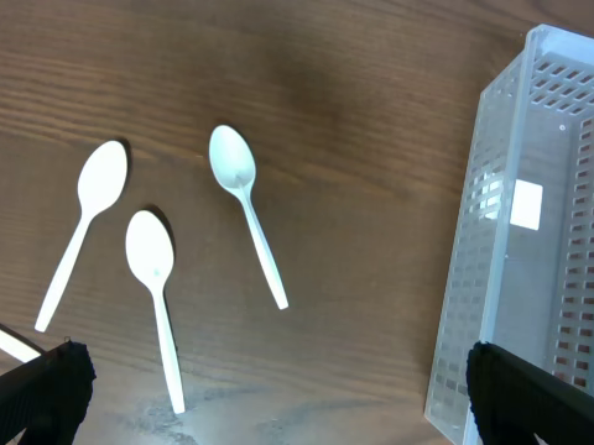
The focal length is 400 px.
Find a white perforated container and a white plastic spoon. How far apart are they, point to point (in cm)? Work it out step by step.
White perforated container: pixel (557, 284), depth ≈ 37.3 cm
White plastic spoon: pixel (103, 174), depth ≈ 34.6 cm
Gap in the image plane ≈ 42.5 cm
Depth gap = 37.3 − 34.6 = 2.7 cm
Straight-line distance = √(gap in the image plane² + depth gap²) = √(42.5² + 2.7²) = 42.6 cm
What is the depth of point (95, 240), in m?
0.345
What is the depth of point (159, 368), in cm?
33.4
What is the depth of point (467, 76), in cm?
40.5
